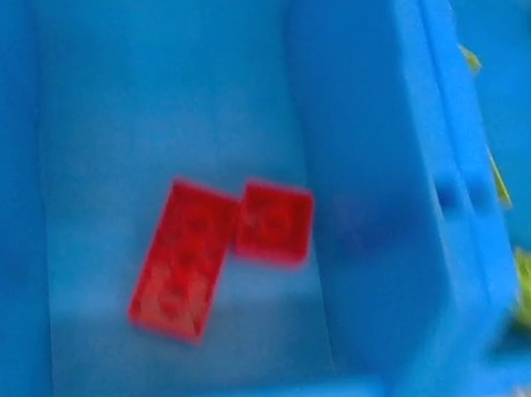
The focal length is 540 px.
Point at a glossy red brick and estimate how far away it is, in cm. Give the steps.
Position in the image: (172, 298)
Edges: (162, 331), (209, 190)
Span in the image = sqrt((209 - 162)^2 + (331 - 190)^2) = 149 px
True span ≈ 6.5 cm
Depth = focal length * true span / span in the image = 540 * 6.5 / 149 = 23.6 cm
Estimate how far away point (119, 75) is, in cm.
26.8
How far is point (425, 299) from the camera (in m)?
0.165
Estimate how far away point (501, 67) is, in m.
0.310
